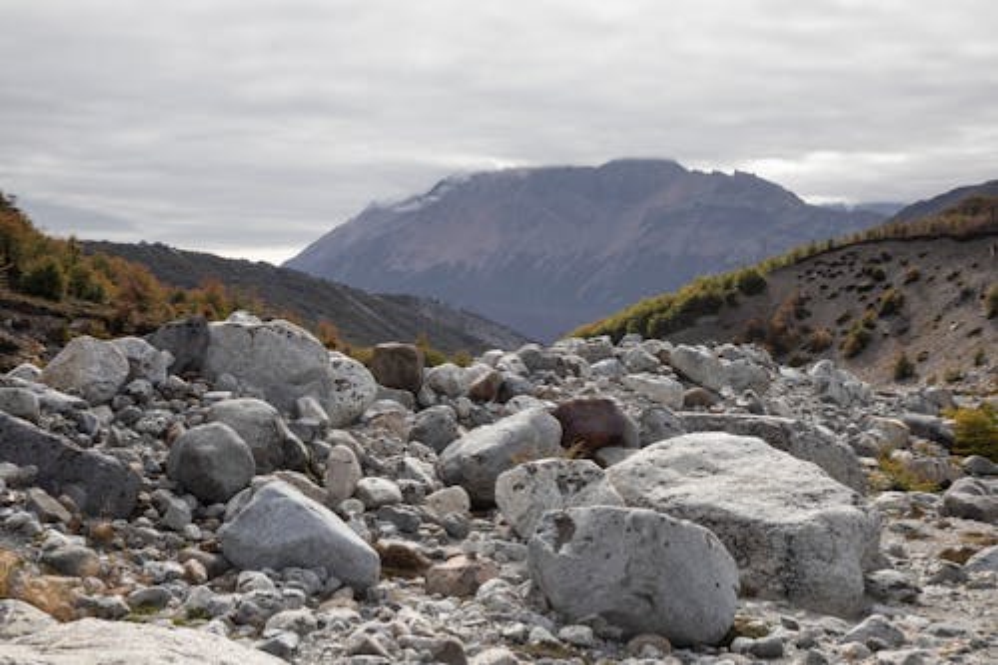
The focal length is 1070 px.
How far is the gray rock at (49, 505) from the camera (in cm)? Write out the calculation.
Edge pixels: (27, 491), (70, 521)
True size ≈ 43.7 cm
Apparent size = sqrt((70 - 27)^2 + (521 - 491)^2) = 52 px
Distance from the camera = focal length * true size / apparent size = 1070 * 43.7 / 52 = 899.2 cm
